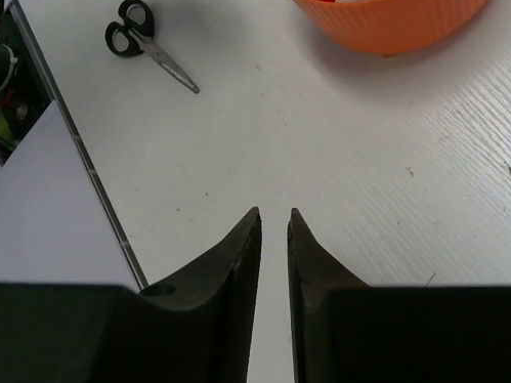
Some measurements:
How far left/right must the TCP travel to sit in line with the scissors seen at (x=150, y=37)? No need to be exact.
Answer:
It comes to 14 centimeters to the left.
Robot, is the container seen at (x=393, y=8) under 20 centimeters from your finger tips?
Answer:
Yes.
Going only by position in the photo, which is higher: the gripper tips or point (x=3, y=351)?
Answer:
The gripper tips are higher in the photo.
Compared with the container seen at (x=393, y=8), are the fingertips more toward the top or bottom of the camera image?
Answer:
The fingertips are nearer the bottom of the camera image than the container seen at (x=393, y=8).
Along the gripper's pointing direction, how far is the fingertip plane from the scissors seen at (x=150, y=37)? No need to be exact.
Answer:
Roughly 29 centimeters ahead of the tips.
